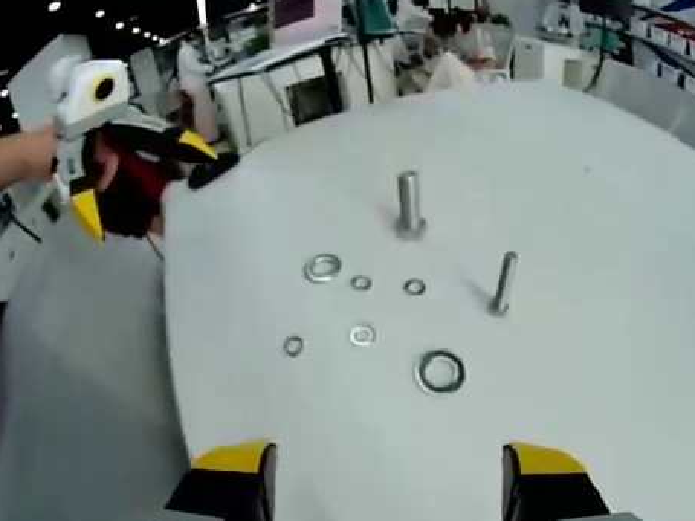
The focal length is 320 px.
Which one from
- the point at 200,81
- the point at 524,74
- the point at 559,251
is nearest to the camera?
the point at 559,251

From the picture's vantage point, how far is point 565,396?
0.168 meters

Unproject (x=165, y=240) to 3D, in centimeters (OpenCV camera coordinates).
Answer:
(-26.6, -3.7, 42.3)

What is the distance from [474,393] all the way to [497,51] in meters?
2.437

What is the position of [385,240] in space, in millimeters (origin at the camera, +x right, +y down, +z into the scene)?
(37, -20, 319)

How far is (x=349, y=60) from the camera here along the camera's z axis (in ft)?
6.327

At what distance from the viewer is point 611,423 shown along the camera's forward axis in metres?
0.143

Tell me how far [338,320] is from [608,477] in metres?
0.235

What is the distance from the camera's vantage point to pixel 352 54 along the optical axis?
6.243 ft

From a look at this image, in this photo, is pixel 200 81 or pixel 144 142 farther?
pixel 200 81

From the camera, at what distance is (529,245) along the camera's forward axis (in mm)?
279

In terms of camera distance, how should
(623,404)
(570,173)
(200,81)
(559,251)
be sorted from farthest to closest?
(200,81)
(570,173)
(559,251)
(623,404)

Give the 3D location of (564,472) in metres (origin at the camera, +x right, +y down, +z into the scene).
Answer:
(0.062, 0.059, 0.063)

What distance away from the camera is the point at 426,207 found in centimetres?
35.0

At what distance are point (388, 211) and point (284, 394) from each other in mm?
224

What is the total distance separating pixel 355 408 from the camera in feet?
0.652

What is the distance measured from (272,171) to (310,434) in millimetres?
416

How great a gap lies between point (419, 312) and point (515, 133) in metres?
0.428

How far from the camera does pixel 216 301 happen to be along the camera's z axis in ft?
0.996

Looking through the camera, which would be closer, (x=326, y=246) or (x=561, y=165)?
(x=326, y=246)

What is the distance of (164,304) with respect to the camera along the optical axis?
342mm

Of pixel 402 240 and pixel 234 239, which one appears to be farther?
pixel 234 239

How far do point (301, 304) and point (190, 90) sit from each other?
3628mm
